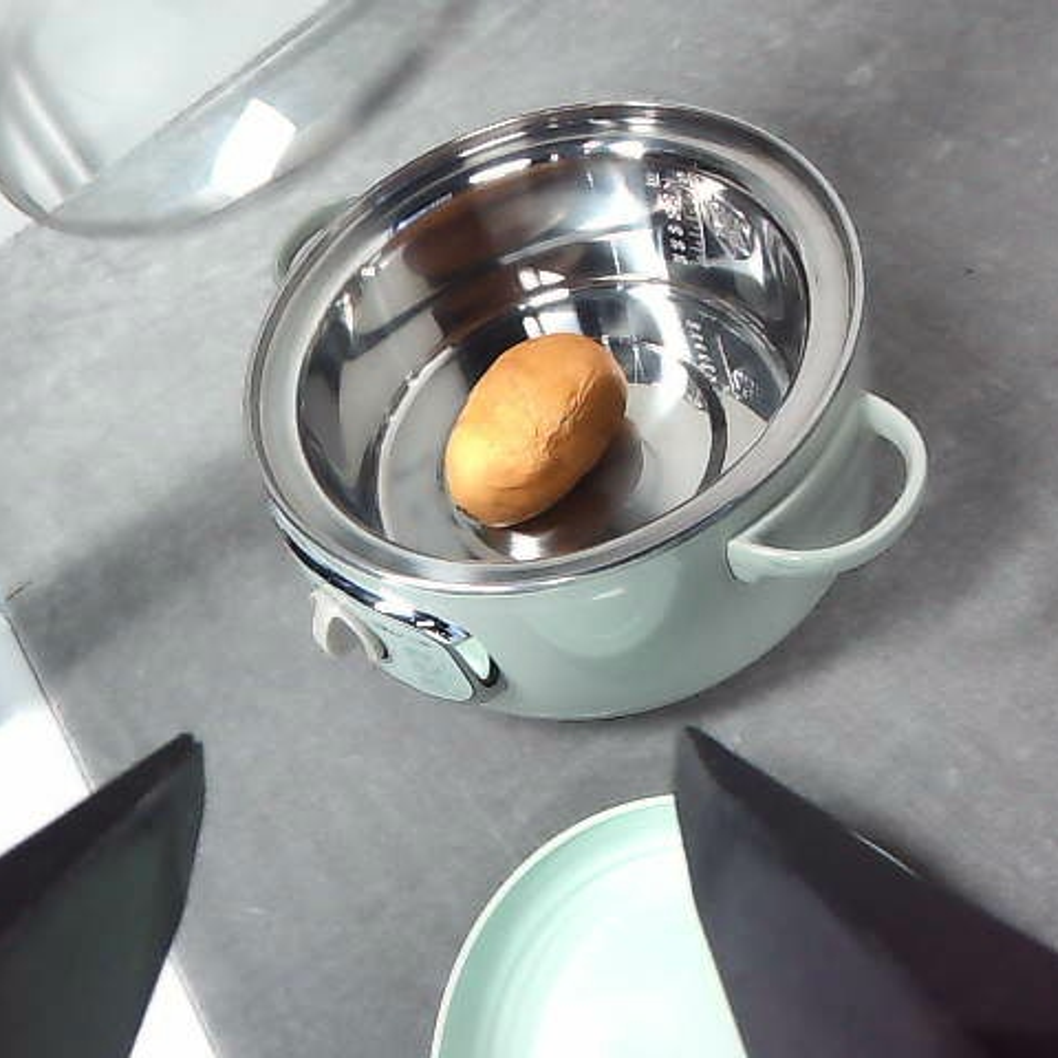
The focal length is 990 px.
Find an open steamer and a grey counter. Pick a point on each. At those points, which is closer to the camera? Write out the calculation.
Open steamer: at (591, 596), depth ≈ 33.2 cm
Grey counter: at (1034, 267), depth ≈ 48.0 cm
Depths: 33.2 < 48.0
Closer to the camera: open steamer
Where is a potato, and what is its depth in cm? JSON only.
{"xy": [536, 426], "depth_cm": 40.2}
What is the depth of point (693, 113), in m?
0.396
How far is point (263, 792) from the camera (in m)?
0.470
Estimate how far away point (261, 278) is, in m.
0.671
